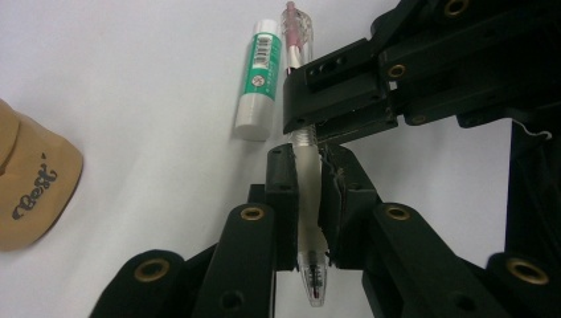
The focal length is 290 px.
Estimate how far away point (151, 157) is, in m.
0.213
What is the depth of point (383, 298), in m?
0.065
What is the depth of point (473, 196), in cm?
19.7
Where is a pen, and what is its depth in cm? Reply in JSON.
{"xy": [297, 21], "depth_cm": 14.0}
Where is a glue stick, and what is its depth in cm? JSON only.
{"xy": [256, 105], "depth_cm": 19.7}
